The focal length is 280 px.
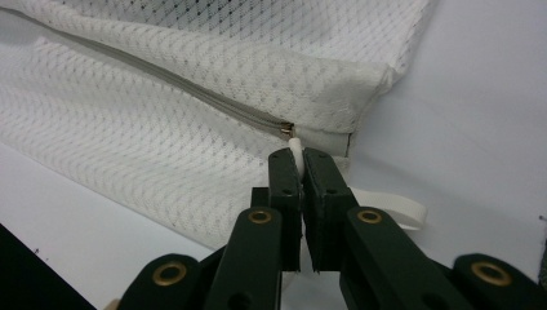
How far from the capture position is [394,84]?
0.15 m

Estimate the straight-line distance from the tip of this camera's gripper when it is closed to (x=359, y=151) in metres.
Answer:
0.04

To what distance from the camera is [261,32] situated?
17.9 cm

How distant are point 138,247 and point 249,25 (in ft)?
0.47

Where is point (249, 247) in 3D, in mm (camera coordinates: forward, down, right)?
(60, 20, -5)

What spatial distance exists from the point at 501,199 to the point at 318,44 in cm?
12.6

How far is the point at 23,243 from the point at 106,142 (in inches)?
2.56

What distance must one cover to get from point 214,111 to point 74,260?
10.1 centimetres

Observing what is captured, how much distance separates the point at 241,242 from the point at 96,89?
17.0 centimetres

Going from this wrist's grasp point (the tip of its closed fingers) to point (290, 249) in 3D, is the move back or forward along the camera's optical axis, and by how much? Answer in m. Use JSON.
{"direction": "back", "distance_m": 0.036}

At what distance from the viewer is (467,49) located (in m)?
0.16

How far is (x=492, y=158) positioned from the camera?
0.13 m

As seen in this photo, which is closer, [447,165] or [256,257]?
[256,257]

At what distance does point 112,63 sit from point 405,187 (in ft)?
0.62

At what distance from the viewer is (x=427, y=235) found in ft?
0.38

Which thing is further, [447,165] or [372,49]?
[372,49]

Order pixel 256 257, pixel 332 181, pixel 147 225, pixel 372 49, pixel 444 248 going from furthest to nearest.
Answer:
pixel 372 49
pixel 147 225
pixel 444 248
pixel 332 181
pixel 256 257

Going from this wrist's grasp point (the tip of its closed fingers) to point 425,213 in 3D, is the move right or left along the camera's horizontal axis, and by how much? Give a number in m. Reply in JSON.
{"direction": "right", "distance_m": 0.053}

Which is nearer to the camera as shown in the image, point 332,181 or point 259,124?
point 332,181

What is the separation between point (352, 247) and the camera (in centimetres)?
6.6

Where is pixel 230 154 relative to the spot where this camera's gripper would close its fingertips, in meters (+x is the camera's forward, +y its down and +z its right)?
(0.038, -0.007, -0.032)

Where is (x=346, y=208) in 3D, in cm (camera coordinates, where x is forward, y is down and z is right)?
(7.6, 1.5, 2.0)

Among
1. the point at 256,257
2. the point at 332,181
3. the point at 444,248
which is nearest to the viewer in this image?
the point at 256,257

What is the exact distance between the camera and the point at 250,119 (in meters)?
0.15

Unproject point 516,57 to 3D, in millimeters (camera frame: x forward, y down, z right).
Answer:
(151, -53, 132)

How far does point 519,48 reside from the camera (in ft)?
0.50

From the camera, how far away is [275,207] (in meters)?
0.08
